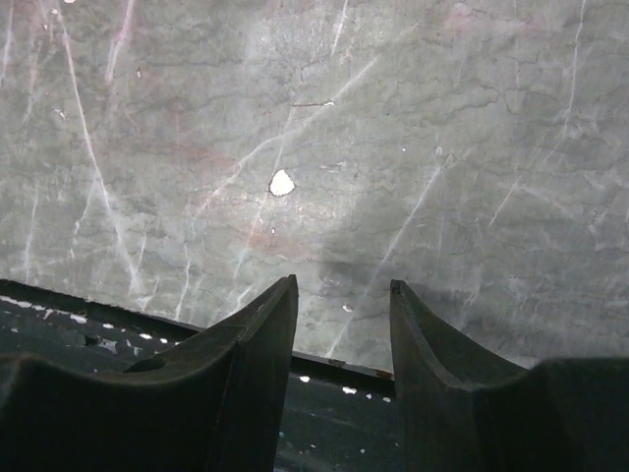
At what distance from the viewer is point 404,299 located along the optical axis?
11.7 cm

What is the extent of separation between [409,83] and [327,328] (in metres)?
0.100

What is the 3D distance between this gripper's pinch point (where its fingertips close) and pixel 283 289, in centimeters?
2.8

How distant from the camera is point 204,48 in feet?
0.509

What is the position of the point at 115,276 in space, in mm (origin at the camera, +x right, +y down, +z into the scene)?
(-93, 19, 210)

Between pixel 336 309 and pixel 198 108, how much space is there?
93 mm

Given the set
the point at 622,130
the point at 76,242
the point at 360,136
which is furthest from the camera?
the point at 76,242

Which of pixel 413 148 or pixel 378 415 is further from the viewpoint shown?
pixel 378 415

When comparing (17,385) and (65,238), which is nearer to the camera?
(17,385)

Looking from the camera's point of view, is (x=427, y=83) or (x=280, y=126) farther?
(x=280, y=126)

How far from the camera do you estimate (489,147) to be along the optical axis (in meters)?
0.130

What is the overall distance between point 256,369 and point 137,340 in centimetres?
14.9

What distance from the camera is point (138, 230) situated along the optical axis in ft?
0.640

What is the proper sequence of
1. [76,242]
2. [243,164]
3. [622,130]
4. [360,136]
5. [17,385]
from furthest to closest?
[76,242] > [243,164] > [360,136] > [622,130] > [17,385]

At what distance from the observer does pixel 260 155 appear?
0.161m

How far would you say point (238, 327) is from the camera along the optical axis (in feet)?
0.323

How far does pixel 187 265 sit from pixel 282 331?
88 millimetres

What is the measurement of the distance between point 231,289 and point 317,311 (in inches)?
1.56

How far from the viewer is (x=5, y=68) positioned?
19.2cm

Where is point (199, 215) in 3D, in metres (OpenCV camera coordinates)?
(-0.047, -0.008, 0.180)

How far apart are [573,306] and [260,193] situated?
0.119m

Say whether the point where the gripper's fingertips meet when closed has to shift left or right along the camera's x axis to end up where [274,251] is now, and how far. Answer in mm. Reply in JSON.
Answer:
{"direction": "left", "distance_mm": 25}

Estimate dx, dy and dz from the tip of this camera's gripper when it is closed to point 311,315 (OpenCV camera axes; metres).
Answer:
(-0.011, 0.014, 0.027)

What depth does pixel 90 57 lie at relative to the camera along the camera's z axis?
0.174 m

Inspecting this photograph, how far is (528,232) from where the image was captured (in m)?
0.134

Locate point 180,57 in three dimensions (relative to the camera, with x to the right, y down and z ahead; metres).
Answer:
(-0.048, -0.065, 0.160)

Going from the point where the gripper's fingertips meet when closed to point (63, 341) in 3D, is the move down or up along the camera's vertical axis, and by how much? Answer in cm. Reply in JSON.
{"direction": "down", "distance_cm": 3.8}
